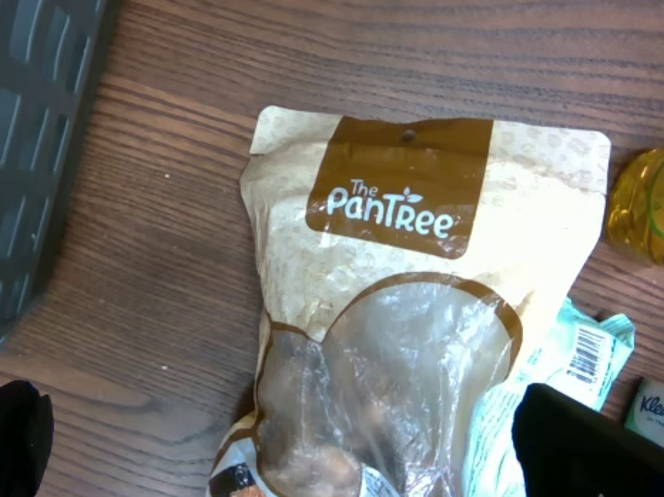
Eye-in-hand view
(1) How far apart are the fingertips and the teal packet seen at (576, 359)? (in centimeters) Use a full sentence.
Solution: From the fingertips, the distance to the teal packet seen at (576, 359) comes to 19.1 cm.
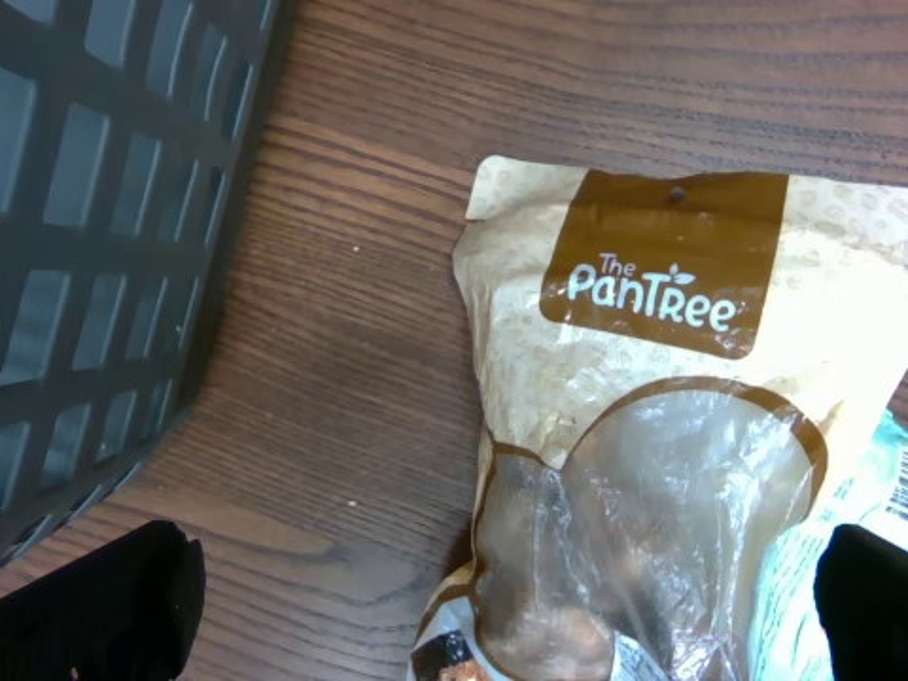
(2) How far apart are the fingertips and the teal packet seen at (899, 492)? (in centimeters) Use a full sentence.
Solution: From the fingertips, the distance to the teal packet seen at (899, 492) comes to 19.1 cm.
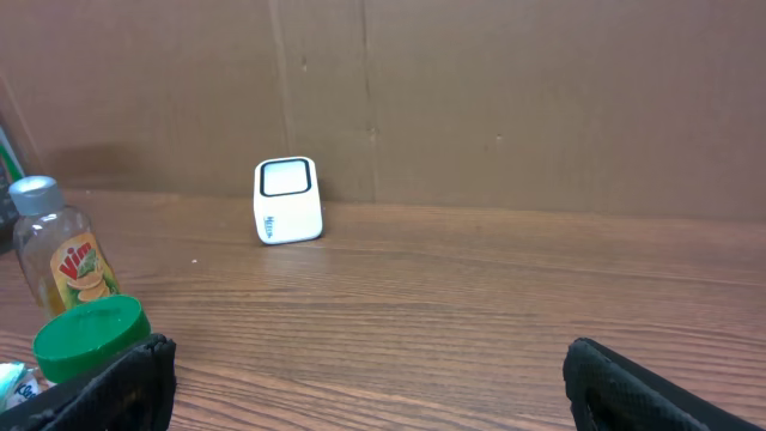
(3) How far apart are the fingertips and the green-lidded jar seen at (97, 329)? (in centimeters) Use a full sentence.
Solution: From the fingertips, the distance to the green-lidded jar seen at (97, 329) comes to 26.7 cm.
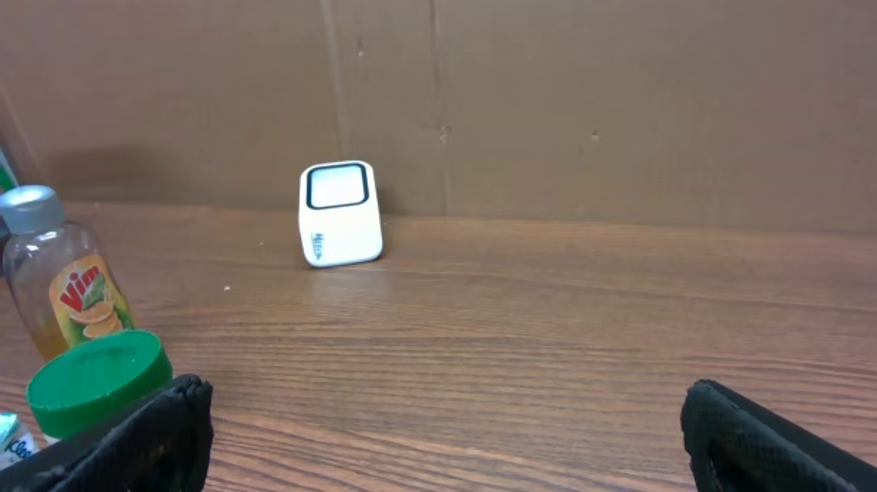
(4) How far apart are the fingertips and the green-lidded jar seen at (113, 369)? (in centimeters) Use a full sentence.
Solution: From the fingertips, the distance to the green-lidded jar seen at (113, 369) comes to 26.9 cm.
